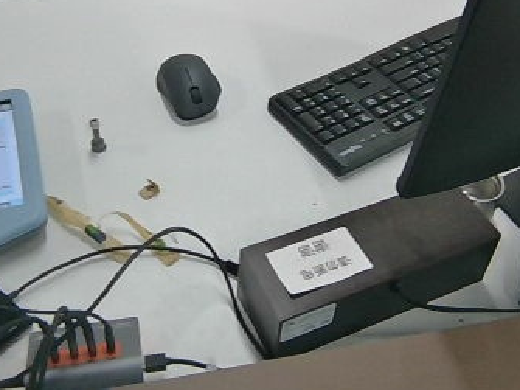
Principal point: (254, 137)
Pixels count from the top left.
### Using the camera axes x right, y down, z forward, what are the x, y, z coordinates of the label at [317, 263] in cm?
(5.4, 10.8, 61.7)

